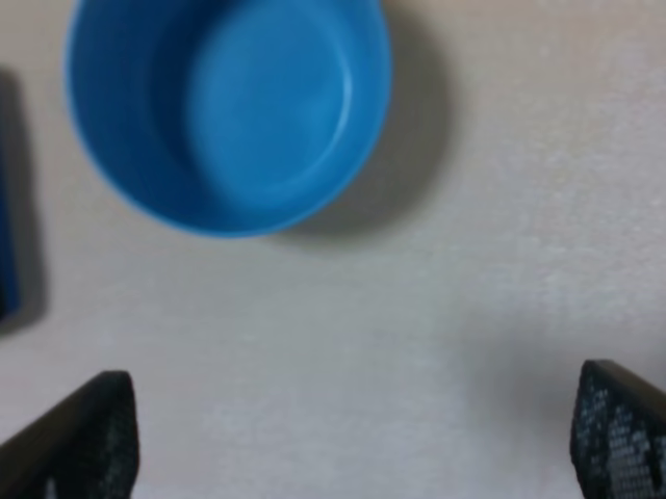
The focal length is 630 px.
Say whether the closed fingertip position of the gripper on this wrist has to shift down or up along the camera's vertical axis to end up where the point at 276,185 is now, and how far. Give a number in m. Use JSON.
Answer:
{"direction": "up", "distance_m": 0.059}

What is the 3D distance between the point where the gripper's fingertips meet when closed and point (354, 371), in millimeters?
180

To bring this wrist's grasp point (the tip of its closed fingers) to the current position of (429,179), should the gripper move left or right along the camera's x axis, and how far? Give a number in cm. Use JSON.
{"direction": "right", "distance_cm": 4.0}

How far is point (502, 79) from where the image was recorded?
279 mm

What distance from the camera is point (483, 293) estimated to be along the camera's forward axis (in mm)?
293

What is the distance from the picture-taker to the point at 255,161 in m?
0.281

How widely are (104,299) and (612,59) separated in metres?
0.249

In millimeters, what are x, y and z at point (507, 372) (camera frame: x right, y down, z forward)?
(81, 58, 299)

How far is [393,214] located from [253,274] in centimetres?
7.0

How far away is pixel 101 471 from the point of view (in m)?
0.107

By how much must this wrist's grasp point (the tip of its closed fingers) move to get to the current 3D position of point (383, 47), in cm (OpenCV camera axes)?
(1.6, -10.6, 11.9)

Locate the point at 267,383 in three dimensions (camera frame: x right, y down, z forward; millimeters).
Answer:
(-32, 63, 299)

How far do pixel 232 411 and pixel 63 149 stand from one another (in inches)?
5.55

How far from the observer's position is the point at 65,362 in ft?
0.969

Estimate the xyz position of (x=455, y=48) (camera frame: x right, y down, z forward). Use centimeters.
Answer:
(5.2, -8.8, 27.7)

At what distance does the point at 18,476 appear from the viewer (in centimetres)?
8.4

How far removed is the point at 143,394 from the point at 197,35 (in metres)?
0.164

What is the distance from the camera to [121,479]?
0.114m

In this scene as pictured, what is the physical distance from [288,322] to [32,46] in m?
0.164

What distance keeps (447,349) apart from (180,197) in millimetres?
140

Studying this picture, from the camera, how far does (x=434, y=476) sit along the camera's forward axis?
1.009ft

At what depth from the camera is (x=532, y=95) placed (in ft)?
0.917
